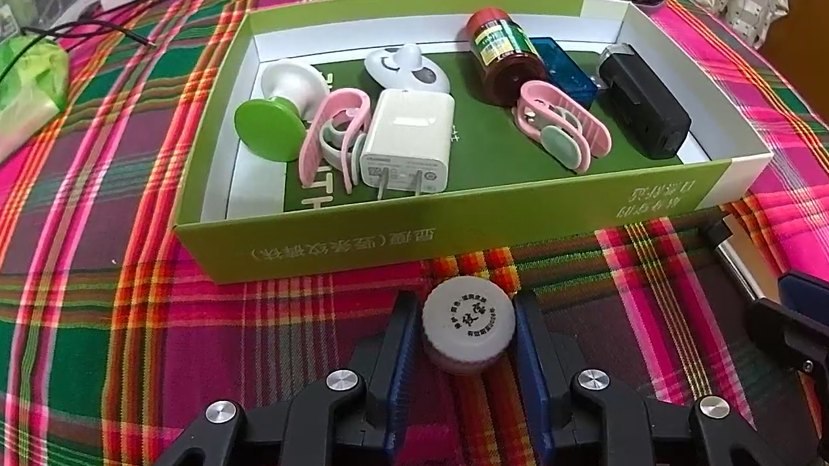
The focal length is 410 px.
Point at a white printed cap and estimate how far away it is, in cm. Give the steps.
Location: (468, 322)
Endpoints: (468, 275), (468, 373)
Size in the image = 373 - 275 = 98 px
Real size: about 2.8 cm
Depth = focal length * real size / size in the image = 410 * 2.8 / 98 = 11.7 cm
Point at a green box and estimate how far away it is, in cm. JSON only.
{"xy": [398, 235], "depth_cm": 12.2}
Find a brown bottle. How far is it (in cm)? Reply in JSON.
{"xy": [503, 55], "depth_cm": 17.3}
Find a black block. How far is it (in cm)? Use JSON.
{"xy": [644, 104], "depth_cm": 17.4}
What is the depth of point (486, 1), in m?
0.214
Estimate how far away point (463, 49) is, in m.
0.224
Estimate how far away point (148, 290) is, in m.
0.116
